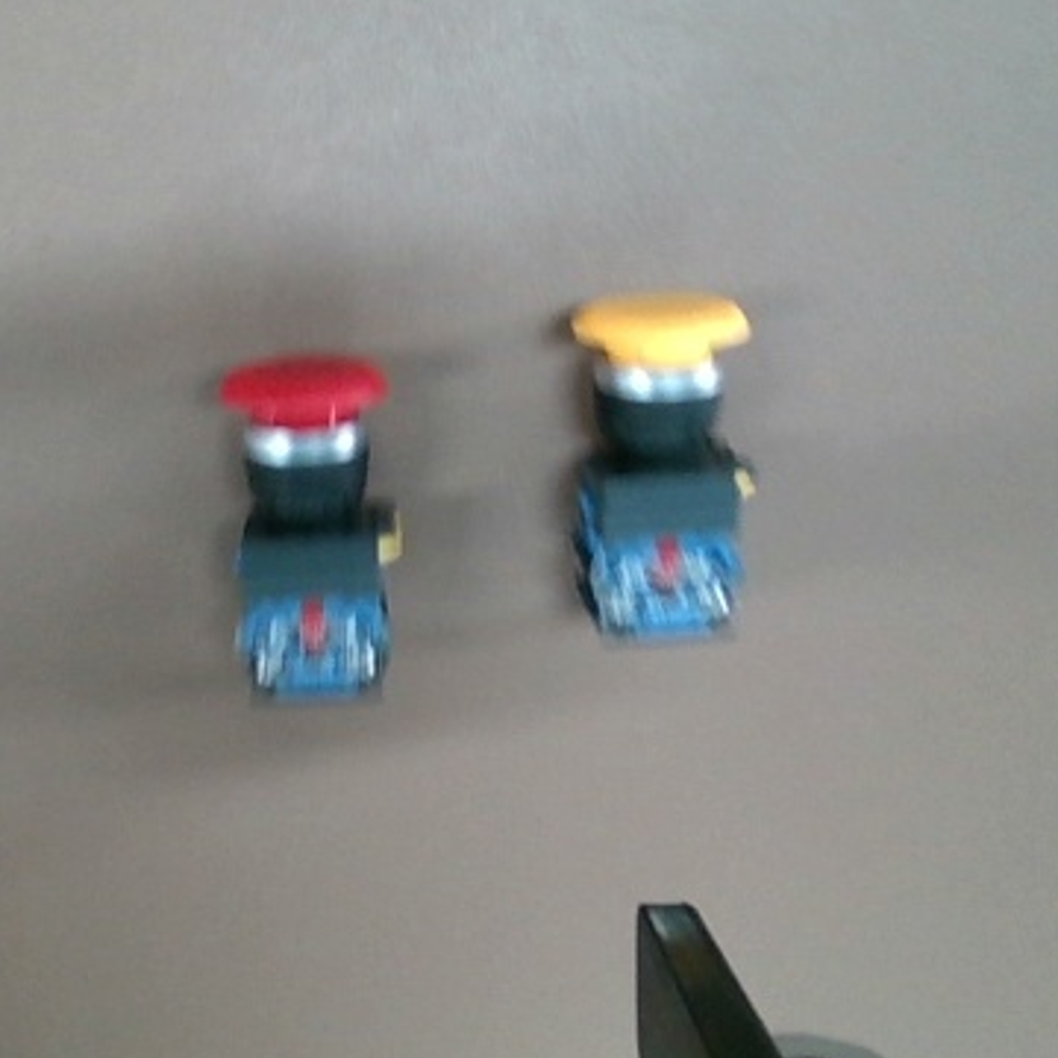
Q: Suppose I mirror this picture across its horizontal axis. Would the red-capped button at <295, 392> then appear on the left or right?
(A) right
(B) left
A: B
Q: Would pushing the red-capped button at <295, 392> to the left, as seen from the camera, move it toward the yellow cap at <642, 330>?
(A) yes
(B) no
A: B
